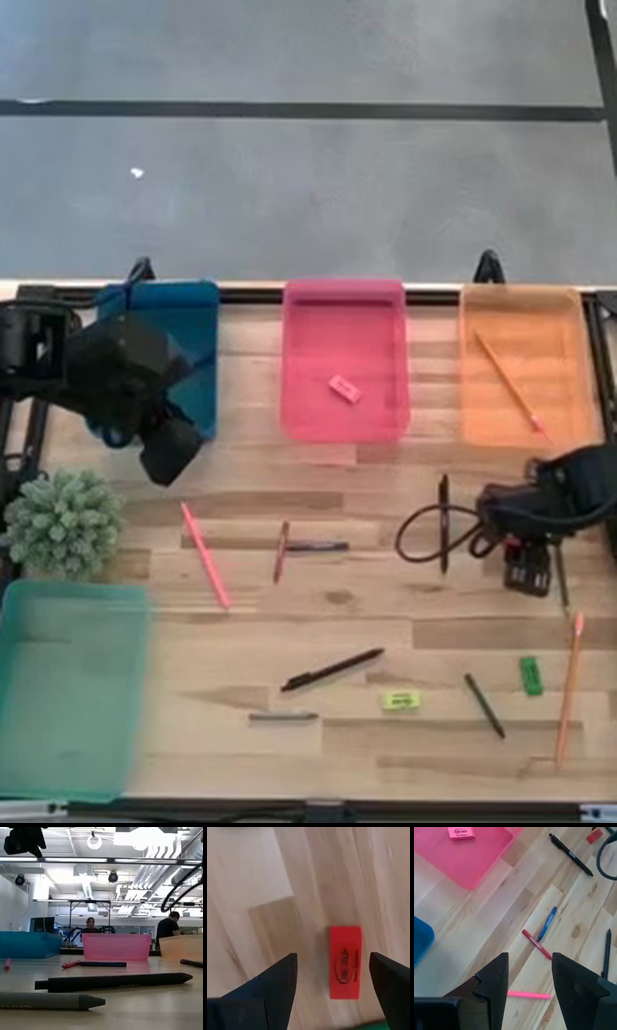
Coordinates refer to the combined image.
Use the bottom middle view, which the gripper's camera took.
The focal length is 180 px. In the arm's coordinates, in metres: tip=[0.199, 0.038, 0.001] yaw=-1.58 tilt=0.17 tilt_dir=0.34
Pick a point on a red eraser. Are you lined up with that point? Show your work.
Red eraser: at (346, 961)
Where the gripper would land: (335, 954)
Gap right in the picture ≈ 0.007 m
Gap up in the picture ≈ -0.005 m
Picture right, in the arm's axes = (cos(yaw), sin(yaw)) = (cos(-1.58), sin(-1.58)) = (-0.009, -1.000)
Picture up, in the arm's axes = (-sin(yaw), cos(yaw)) = (1.000, -0.009)
Move = gap right * picture right + gap up * picture up = 0.007 * (-0.009, -1.000) + (-0.005) * (1.000, -0.009) = (-0.005, -0.007) m
Target = tip + move = (0.199, 0.038) + (-0.005, -0.007) = (0.194, 0.031) m
Distance to move = sqrt((-0.005)^2 + (-0.007)^2) = 0.009 m
Lined up (within 0.02 m)? 0.009 < 0.02, so yes
